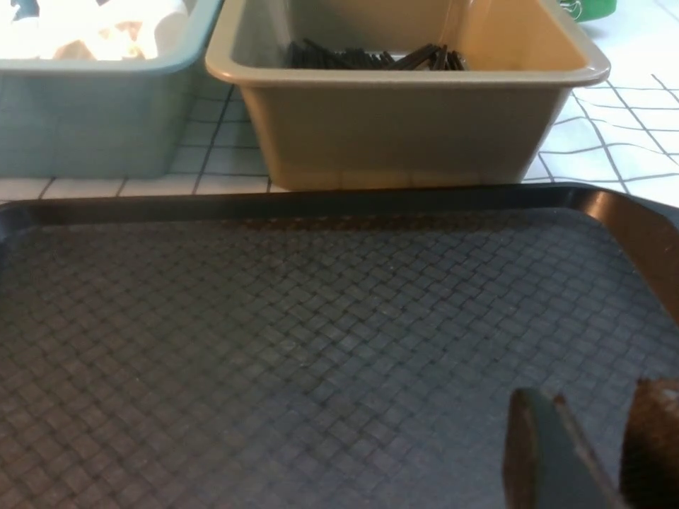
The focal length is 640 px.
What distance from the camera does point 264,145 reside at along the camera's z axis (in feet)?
1.311

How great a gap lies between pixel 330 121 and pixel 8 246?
0.201 metres

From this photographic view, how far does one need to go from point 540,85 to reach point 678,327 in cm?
14.8

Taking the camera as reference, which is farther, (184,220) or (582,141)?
(582,141)

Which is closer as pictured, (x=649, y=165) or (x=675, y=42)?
(x=649, y=165)

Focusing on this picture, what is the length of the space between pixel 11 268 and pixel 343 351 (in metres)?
0.195

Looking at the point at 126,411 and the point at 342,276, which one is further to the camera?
the point at 342,276

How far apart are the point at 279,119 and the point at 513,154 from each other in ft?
0.488

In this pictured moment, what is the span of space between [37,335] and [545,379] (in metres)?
0.249

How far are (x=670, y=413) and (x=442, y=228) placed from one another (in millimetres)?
302

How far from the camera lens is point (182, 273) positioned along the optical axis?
0.361 m

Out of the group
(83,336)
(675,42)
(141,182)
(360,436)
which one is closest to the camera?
(360,436)

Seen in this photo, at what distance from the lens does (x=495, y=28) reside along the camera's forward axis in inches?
21.40

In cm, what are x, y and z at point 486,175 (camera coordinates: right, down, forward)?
(9.7, -5.2, 41.9)

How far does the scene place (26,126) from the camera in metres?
0.399

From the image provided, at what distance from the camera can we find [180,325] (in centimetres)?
32.9

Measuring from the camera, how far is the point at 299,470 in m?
0.263

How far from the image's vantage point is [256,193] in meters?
0.430

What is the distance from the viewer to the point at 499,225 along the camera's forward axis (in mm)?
397

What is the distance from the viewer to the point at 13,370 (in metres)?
0.306

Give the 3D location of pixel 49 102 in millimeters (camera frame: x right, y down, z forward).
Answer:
(-168, -89, 382)

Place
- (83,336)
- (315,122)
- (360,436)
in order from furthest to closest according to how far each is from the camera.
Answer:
1. (315,122)
2. (83,336)
3. (360,436)

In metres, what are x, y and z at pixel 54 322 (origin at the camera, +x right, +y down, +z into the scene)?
(-0.145, 0.034, 0.332)
